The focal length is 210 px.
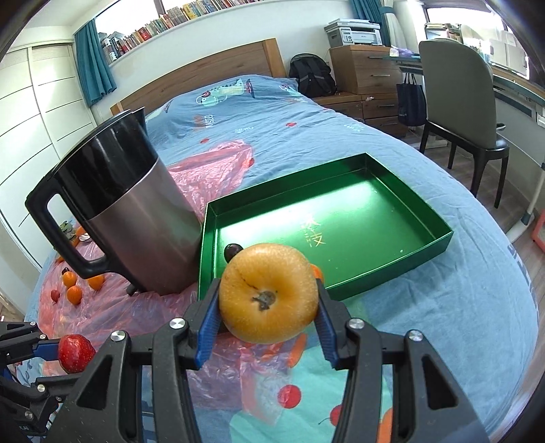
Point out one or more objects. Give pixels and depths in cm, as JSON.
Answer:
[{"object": "big yellow pear", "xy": [268, 293], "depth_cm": 9.0}]

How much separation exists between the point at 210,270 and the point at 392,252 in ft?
0.759

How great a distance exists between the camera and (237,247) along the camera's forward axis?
0.264m

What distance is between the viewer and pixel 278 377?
0.502 feet

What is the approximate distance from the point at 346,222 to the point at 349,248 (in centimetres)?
4.7

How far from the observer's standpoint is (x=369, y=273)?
17.6 cm

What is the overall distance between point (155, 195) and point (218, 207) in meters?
0.152

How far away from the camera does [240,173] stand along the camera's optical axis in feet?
1.480

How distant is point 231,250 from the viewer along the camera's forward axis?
10.32 inches

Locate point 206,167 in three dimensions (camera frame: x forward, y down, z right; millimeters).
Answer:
(528, -164, -158)

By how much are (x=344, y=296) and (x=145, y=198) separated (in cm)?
23.4

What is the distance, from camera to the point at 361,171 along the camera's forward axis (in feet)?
1.119

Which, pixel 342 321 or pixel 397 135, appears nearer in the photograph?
pixel 342 321

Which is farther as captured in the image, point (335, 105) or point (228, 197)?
point (335, 105)

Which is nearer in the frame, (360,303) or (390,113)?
(360,303)

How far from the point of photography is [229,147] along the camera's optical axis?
60.3 cm

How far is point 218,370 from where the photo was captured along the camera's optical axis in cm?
16.4

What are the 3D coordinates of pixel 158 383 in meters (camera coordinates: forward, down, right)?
(0.045, 0.048, -0.033)
